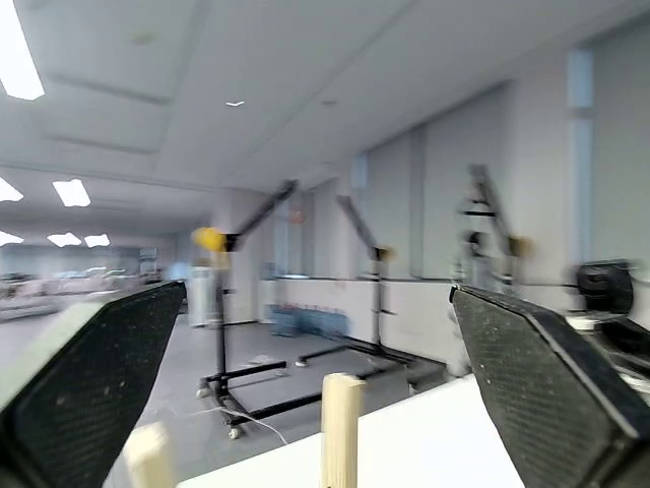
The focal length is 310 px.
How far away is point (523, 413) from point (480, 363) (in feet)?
0.060

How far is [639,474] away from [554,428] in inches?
0.55

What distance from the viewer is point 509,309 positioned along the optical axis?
0.226 feet

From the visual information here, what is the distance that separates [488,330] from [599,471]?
0.115ft

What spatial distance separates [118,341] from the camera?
0.215ft

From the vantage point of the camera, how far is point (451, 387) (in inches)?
33.27

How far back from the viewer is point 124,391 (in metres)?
0.067

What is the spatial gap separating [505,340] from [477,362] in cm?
1.5

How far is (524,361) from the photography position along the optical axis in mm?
63

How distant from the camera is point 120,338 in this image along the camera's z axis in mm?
66

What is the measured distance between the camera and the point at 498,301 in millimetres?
74

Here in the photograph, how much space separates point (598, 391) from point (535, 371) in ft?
0.041

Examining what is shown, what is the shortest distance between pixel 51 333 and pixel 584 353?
0.096 m

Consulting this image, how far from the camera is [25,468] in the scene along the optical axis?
4.3cm

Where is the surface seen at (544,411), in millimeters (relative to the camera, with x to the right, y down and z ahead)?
(41, 27, 57)

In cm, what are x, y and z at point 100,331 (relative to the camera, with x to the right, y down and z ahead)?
(-4.4, 1.3, 6.0)

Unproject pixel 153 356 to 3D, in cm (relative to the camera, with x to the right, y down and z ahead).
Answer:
(-4.4, 2.3, 8.0)

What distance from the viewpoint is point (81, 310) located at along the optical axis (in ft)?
0.206
